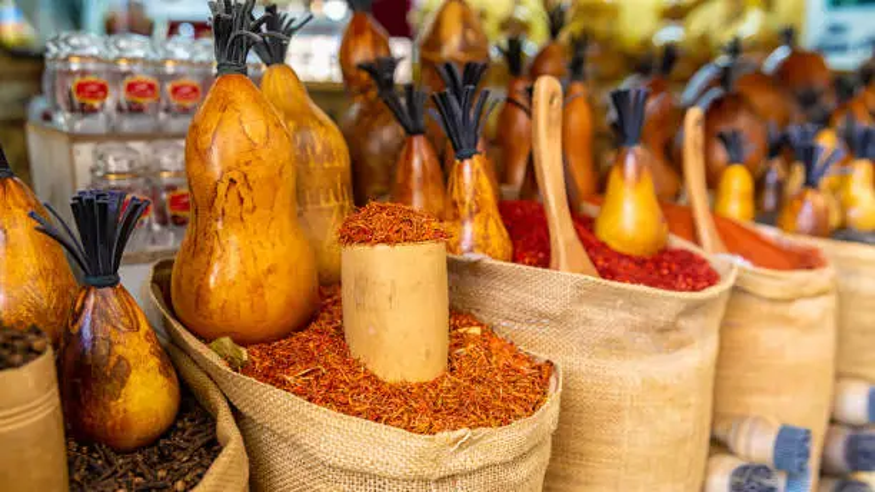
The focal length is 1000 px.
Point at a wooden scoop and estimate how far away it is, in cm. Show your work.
Position in the image: (555, 179)
Opposite edges: (539, 77), (569, 272)
Size in pixels = √((569 - 539)² + (272 - 77)²) = 197 px
True size ≈ 21.0 cm
Depth = focal length × true size / size in pixels = 1000 × 21.0 / 197 = 106.6 cm
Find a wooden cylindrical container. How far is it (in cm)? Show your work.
Position in the image: (396, 308)
Opposite edges: (385, 245), (411, 381)
Size in pixels = √((411 - 385)² + (381 - 245)²) = 138 px
True size ≈ 12.4 cm
Depth = focal length × true size / size in pixels = 1000 × 12.4 / 138 = 89.9 cm
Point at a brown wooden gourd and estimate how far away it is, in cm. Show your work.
Position in the image: (309, 149)
Opposite edges: (272, 6), (338, 281)
Size in pixels = √((338 - 272)² + (281 - 6)²) = 283 px
True size ≈ 29.8 cm
Depth = focal length × true size / size in pixels = 1000 × 29.8 / 283 = 105.3 cm
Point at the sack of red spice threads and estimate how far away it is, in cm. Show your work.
Position in the image: (602, 255)
Opposite edges: (505, 223), (714, 283)
Size in pixels = √((714 - 505)² + (283 - 223)²) = 217 px
True size ≈ 24.7 cm
Depth = focal length × true size / size in pixels = 1000 × 24.7 / 217 = 113.8 cm
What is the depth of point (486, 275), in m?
1.030
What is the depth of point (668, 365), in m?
1.046
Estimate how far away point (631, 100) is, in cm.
118.1
